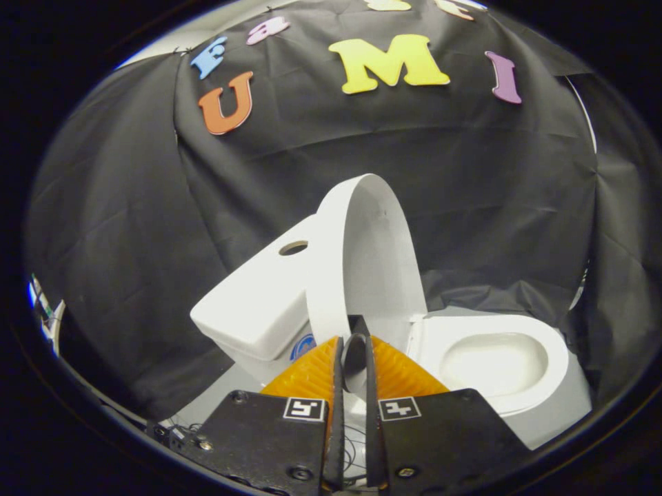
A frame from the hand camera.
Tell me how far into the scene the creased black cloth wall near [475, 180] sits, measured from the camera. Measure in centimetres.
around 73.0cm
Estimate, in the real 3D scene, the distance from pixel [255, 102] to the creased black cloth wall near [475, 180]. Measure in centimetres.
around 100.6cm
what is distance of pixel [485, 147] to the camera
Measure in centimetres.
around 63.3cm
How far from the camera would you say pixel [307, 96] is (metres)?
around 0.665m
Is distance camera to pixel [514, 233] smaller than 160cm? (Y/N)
Y
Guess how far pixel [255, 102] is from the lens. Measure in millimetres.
around 702mm
